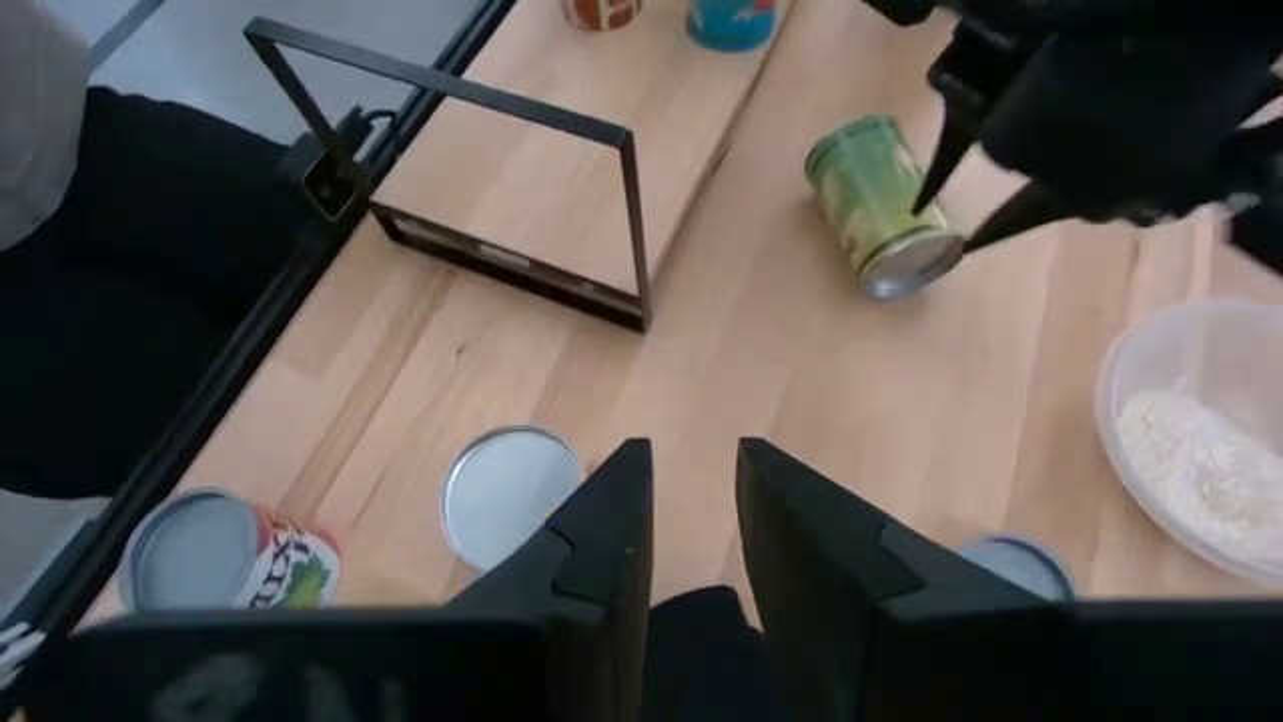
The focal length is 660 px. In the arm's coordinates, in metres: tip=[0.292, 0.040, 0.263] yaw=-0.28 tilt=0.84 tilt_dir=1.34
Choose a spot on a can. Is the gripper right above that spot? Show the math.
Can: pixel (903, 247)
Going straight down, the gripper lands at: (688, 621)
Gap right in the picture ≈ 0.129 m
Gap up in the picture ≈ 0.198 m
Picture right, in the arm's axes = (cos(yaw), sin(yaw)) = (cos(-0.28), sin(-0.28)) = (0.961, -0.276)
Picture up, in the arm's axes = (-sin(yaw), cos(yaw)) = (0.276, 0.961)
Move = gap right × picture right + gap up × picture up = 0.129 × (0.961, -0.276) + 0.198 × (0.276, 0.961) = (0.179, 0.155) m
New position = tip + move = (0.292, 0.040) + (0.179, 0.155) = (0.471, 0.195) m
Distance to move = √(0.179² + 0.155²) = 0.237 m
Lined up (within 0.02 m)? 0.237 ≥ 0.02, so no
